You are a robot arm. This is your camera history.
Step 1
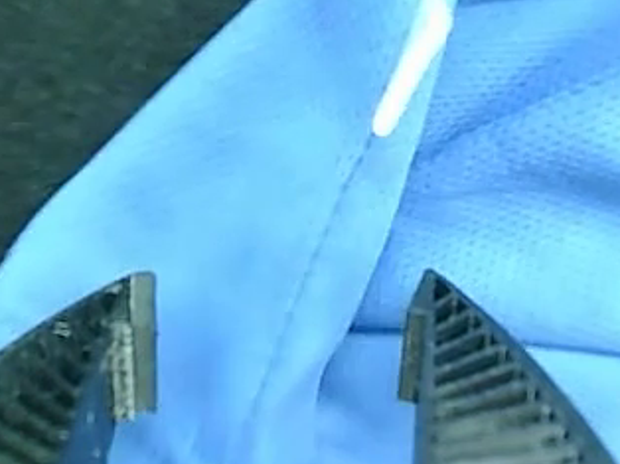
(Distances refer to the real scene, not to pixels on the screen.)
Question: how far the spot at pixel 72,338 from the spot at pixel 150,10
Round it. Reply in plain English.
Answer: Around 0.06 metres.

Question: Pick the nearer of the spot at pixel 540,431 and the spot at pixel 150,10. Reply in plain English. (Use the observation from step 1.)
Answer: The spot at pixel 540,431 is in front.

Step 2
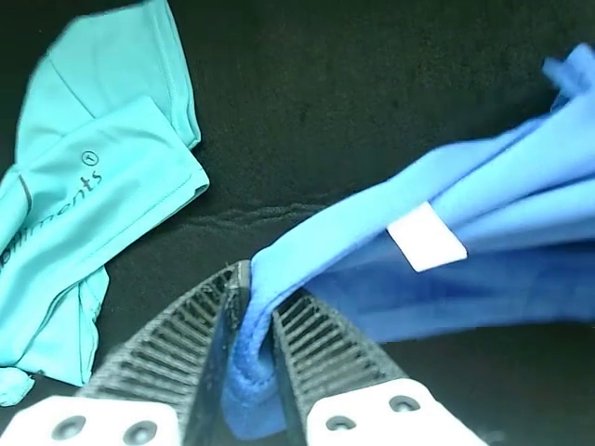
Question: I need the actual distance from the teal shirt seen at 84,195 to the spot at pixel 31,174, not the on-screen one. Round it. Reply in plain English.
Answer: It comes to 0.04 metres.

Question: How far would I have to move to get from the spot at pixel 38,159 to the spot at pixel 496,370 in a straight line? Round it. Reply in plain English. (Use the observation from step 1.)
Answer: About 0.09 metres.

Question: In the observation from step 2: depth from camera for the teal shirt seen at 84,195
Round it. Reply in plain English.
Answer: Roughly 0.33 metres from the viewpoint.

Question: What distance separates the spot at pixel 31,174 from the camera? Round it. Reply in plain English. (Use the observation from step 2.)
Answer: Roughly 0.33 metres from the viewpoint.

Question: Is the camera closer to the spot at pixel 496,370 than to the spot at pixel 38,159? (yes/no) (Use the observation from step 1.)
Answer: Yes

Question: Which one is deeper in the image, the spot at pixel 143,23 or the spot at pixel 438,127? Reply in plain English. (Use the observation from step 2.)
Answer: The spot at pixel 143,23 sits farther back.

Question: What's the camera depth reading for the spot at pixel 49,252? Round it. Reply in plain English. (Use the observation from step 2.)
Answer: I'd say 0.32 metres.

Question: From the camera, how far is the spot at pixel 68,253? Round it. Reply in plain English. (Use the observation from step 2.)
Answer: Approximately 0.33 metres.

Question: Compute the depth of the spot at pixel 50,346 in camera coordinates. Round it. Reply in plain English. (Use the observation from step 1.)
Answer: The spot at pixel 50,346 sits about 0.11 metres away.

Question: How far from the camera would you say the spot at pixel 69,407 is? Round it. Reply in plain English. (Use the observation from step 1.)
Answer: Roughly 0.10 metres from the viewpoint.

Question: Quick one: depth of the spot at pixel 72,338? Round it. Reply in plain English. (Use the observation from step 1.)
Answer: Its depth is about 0.11 metres.

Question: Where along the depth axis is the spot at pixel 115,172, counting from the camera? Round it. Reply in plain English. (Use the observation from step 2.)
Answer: Roughly 0.32 metres.

